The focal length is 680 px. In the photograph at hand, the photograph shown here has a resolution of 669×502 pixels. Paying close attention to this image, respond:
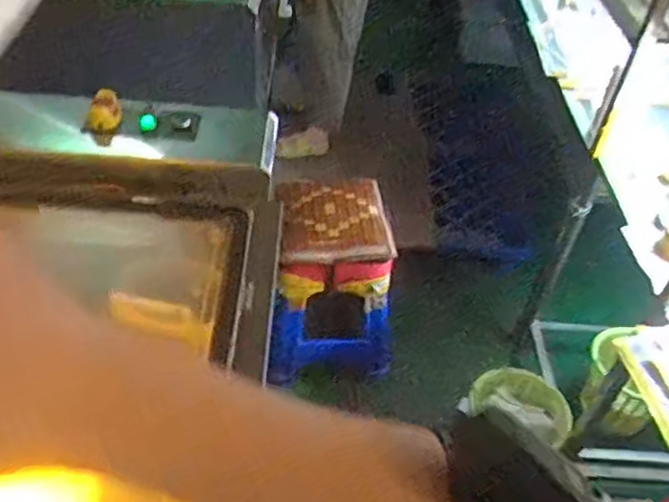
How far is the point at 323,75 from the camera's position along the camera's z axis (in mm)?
2392

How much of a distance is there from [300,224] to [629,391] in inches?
37.74

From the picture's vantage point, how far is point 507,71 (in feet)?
8.373

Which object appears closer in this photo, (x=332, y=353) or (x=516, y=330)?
(x=332, y=353)

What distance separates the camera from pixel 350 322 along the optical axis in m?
1.939

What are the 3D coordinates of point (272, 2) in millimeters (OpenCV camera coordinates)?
(-229, -917, 2508)

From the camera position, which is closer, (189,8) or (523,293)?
(189,8)

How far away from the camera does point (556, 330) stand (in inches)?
80.04

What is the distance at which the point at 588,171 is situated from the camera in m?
1.775

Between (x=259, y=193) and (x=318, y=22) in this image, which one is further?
(x=318, y=22)

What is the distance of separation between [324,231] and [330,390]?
1.599 feet

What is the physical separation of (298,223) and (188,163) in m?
0.669

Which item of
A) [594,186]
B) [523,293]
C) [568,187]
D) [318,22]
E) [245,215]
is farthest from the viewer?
[318,22]

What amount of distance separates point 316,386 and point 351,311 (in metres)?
0.252

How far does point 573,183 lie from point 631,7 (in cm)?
50.5

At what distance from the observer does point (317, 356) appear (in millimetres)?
1938

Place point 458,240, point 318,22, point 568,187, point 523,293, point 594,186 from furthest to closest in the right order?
1. point 458,240
2. point 318,22
3. point 523,293
4. point 568,187
5. point 594,186

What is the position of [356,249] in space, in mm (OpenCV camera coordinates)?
(57, -4, 1785)

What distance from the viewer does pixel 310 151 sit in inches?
102.40

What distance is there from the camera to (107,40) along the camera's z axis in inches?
82.25

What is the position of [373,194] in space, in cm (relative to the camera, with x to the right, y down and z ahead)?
(10.6, -15.4, 185.7)

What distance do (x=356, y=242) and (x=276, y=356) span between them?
0.426 meters

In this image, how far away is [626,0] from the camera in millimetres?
1516
